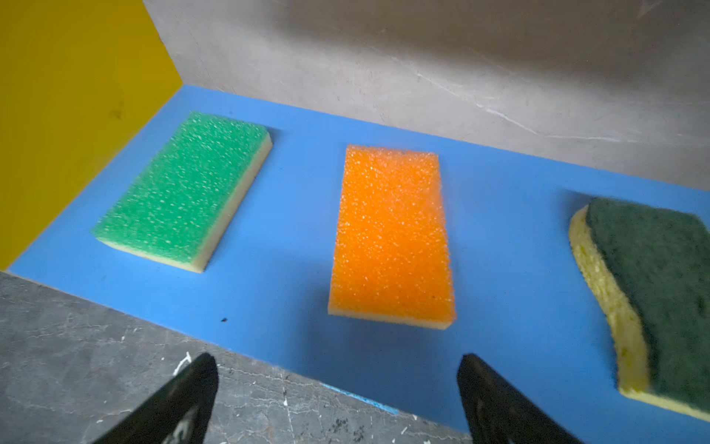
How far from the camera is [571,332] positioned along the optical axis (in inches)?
5.77

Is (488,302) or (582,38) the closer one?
(488,302)

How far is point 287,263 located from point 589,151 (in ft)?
1.48

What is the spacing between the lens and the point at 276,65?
16.69 inches

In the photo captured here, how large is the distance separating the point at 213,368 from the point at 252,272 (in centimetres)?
7.6

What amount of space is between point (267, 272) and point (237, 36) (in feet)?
1.37

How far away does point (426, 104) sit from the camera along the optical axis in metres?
0.38

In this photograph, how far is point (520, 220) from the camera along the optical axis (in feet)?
0.60

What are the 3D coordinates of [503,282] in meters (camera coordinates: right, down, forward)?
(0.106, 0.037, 0.160)

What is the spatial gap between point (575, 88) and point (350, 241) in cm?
36.2

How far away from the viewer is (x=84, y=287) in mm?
157

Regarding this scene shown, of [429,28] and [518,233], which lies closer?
[518,233]

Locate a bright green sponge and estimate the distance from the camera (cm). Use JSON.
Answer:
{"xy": [184, 189], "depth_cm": 17.0}

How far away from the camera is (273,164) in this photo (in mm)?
208

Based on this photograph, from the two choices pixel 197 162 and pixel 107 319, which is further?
pixel 107 319

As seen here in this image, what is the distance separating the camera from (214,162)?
0.594ft

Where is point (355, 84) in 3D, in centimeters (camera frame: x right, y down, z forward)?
(2.5, -20.8, 40.0)

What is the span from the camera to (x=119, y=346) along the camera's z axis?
0.27 meters
